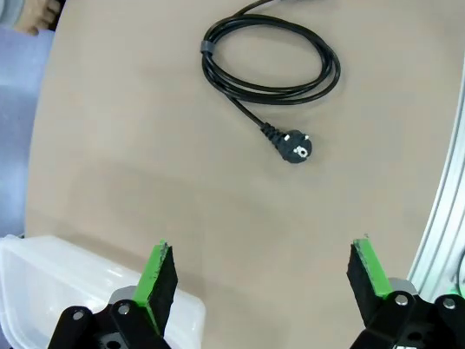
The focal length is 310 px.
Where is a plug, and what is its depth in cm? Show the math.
Pixel: (293, 144)
Opposite edges: (276, 149), (299, 131)
Size in pixels = sqrt((299 - 276)**2 + (149 - 131)**2) = 29 px
True size ~ 3.1 cm
Depth = focal length * true size / size in pixels = 310 * 3.1 / 29 = 33.1 cm
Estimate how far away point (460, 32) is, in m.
0.323
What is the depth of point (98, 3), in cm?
38.4
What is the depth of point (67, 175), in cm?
41.3
